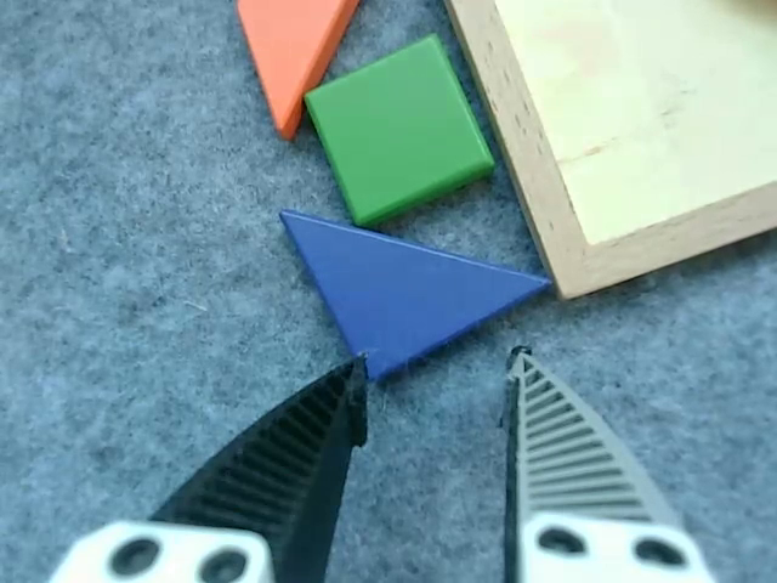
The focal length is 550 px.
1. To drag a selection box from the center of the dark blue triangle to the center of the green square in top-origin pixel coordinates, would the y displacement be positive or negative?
negative
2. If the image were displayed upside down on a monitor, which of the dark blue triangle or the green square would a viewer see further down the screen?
the green square
